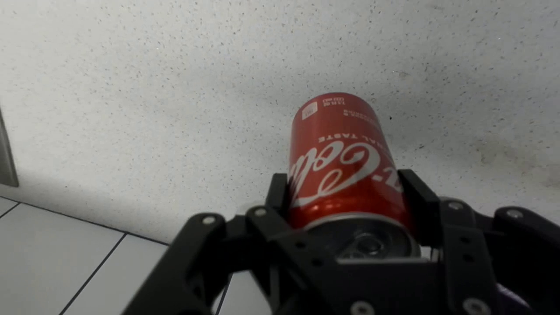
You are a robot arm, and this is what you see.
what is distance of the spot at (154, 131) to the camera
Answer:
Along the camera's viewing axis, the spot at (154, 131) is 45.5 cm out.
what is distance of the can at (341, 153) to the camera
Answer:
Along the camera's viewing axis, the can at (341, 153) is 14.7 cm out.
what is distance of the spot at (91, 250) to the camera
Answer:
Along the camera's viewing axis, the spot at (91, 250) is 53.4 cm out.
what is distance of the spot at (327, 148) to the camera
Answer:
Along the camera's viewing axis, the spot at (327, 148) is 15.3 cm out.
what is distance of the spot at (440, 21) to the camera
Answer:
Along the camera's viewing axis, the spot at (440, 21) is 32.7 cm out.
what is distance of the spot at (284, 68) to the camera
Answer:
Along the camera's viewing axis, the spot at (284, 68) is 37.8 cm out.
